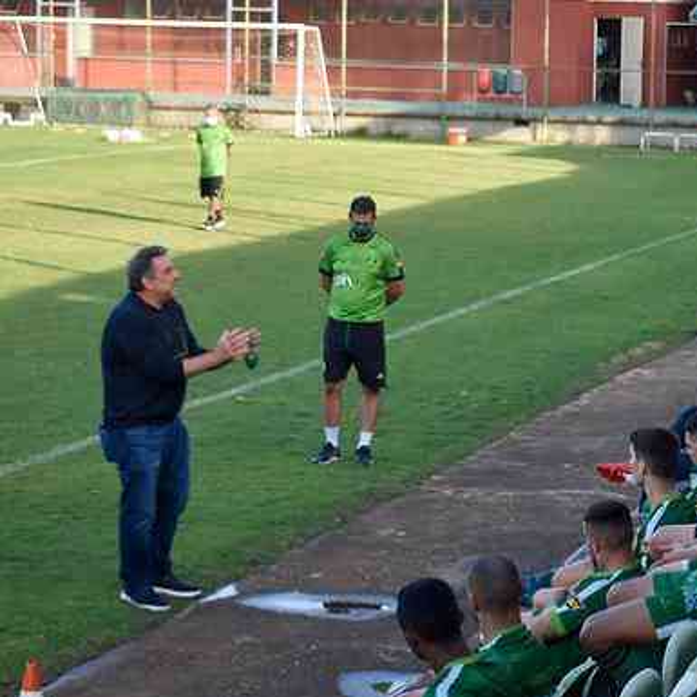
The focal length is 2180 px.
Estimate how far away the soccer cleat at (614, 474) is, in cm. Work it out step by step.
Edge pixels: (595, 471), (633, 469)
True size ≈ 21.3 cm
Apparent size = √((633 − 595)² + (471 − 469)²) = 38 px
Distance from the camera = focal length × true size / apparent size = 2180 × 21.3 / 38 = 1221.9 cm
